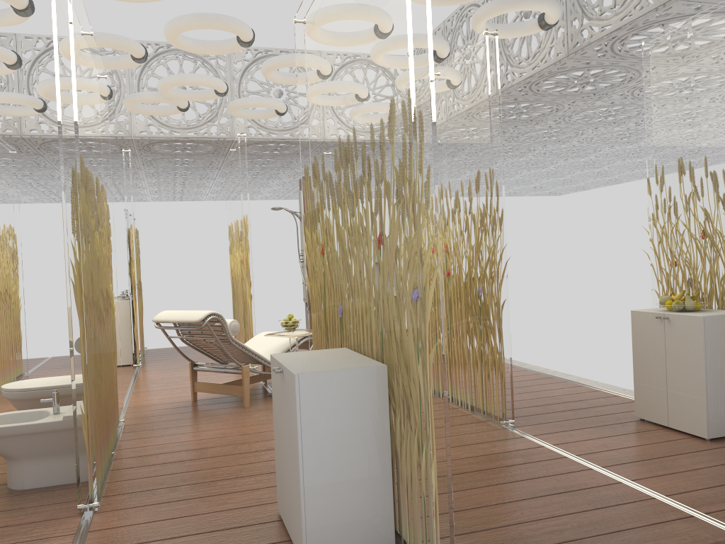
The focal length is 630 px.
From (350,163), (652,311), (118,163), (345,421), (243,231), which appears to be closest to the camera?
(345,421)

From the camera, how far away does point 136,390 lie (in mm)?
6036

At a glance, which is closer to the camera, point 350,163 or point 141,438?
point 350,163

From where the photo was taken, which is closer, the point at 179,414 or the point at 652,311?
the point at 652,311

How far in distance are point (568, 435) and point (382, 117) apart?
251 cm

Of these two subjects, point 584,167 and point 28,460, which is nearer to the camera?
point 28,460

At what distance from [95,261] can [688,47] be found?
12.7ft

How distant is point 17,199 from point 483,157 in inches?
222

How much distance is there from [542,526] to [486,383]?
174 cm

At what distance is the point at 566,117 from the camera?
7.73 m

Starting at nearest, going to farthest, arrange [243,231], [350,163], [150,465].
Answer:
[350,163], [150,465], [243,231]

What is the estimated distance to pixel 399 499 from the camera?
2359 millimetres

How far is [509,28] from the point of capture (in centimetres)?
534

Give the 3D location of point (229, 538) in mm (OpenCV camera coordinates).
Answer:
(-557, 1112, 2620)

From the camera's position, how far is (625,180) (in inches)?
590

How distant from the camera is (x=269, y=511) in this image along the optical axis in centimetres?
290

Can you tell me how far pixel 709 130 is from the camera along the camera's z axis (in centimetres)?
395

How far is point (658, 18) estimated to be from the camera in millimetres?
4542

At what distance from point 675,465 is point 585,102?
4.79 meters

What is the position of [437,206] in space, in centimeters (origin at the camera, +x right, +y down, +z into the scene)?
(25, -22, 209)

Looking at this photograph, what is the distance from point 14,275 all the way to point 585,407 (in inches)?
236

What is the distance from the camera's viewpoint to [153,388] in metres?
6.11

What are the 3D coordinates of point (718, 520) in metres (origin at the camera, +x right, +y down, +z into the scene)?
(1.46, 1.02, 2.58)
